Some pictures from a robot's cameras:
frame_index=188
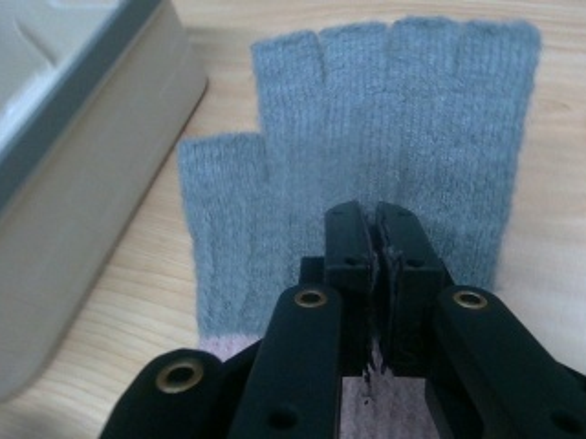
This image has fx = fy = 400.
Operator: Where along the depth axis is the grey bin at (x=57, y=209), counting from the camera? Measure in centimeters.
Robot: 20.7 cm.
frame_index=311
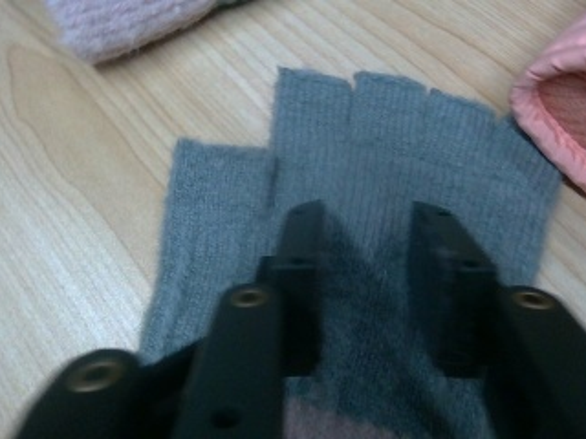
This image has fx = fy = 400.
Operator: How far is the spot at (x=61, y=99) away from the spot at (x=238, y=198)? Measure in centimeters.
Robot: 9.0 cm.
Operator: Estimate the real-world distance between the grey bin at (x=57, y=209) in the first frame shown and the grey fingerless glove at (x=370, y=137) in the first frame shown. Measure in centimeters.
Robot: 16.1 cm.
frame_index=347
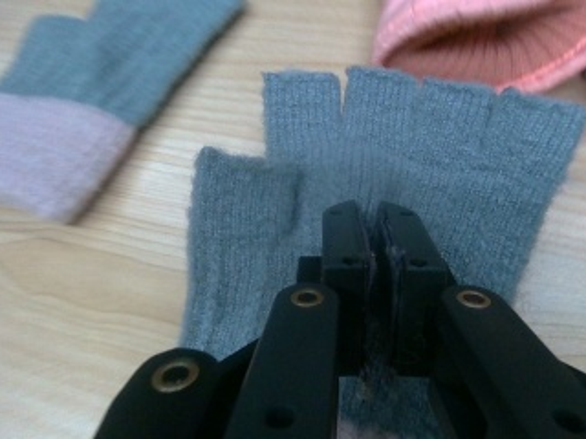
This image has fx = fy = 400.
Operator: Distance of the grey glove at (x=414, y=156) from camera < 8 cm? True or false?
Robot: False.
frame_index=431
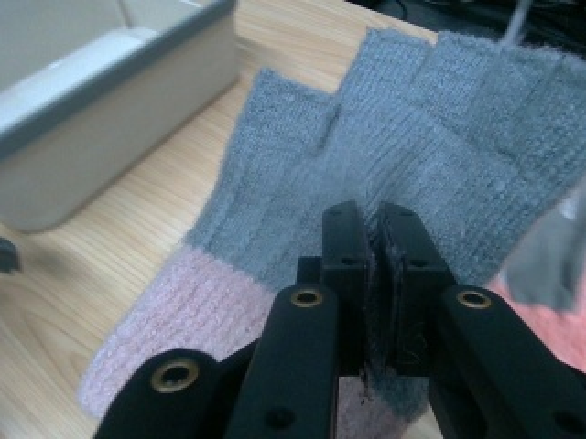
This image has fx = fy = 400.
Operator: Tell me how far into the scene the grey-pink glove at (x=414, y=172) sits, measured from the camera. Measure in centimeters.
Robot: 11.9 cm.
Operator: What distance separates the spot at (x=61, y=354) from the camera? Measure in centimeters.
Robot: 25.5 cm.
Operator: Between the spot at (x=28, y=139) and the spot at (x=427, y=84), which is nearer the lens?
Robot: The spot at (x=427, y=84).
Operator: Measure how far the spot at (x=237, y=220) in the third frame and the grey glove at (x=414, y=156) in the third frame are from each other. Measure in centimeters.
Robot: 5.3 cm.
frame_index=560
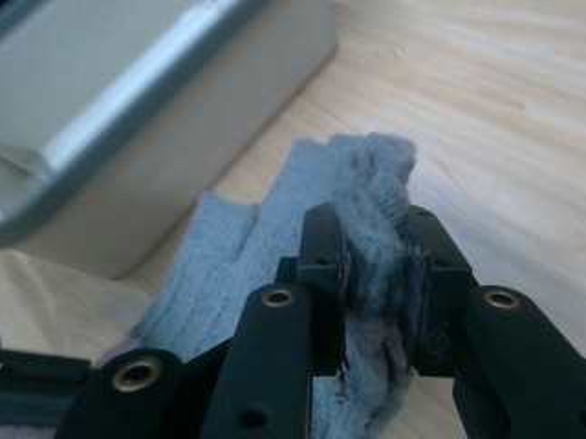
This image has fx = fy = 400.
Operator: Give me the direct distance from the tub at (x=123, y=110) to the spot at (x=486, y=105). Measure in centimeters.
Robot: 20.5 cm.
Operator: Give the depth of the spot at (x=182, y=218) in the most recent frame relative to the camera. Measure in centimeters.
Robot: 27.3 cm.
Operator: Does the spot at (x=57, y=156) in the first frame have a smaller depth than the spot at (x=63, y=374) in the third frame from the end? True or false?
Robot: False.
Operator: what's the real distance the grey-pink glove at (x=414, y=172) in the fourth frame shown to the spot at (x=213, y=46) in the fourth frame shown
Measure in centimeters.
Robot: 28.5 cm.
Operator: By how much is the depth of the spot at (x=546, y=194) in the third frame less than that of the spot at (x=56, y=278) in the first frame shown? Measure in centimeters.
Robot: 11.1 cm.
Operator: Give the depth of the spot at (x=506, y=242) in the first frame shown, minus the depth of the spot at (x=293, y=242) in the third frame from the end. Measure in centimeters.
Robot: 8.0 cm.
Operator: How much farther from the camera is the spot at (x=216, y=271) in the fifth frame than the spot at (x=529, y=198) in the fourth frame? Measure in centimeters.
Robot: 4.0 cm.
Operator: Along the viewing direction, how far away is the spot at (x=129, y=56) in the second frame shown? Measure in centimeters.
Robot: 15.1 cm.
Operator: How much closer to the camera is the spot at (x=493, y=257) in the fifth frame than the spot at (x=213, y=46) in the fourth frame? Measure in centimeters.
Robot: 15.4 cm.
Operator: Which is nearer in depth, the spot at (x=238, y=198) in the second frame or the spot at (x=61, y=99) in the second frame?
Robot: The spot at (x=238, y=198) in the second frame.
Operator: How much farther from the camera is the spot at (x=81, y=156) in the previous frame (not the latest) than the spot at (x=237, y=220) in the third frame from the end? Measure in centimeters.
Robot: 18.1 cm.
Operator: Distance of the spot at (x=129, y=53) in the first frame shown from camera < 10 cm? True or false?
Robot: False.
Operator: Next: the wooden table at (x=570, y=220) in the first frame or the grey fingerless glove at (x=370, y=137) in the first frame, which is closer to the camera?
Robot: The grey fingerless glove.
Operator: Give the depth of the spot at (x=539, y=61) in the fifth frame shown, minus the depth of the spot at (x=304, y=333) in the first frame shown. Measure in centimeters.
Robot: 17.4 cm.
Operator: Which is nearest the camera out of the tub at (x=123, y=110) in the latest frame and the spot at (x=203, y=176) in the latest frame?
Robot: The tub at (x=123, y=110) in the latest frame.
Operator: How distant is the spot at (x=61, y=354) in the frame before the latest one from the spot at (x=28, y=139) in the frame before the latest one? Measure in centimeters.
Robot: 13.1 cm.
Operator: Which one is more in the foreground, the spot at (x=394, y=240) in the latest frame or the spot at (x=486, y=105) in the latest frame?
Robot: The spot at (x=394, y=240) in the latest frame.
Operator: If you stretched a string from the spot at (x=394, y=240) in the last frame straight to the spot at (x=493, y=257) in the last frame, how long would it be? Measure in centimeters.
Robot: 13.3 cm.
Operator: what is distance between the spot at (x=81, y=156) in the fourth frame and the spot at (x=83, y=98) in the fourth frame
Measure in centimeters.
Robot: 4.5 cm.
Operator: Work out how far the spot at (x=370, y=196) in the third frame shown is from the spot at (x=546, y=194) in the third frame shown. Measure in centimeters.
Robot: 4.9 cm.
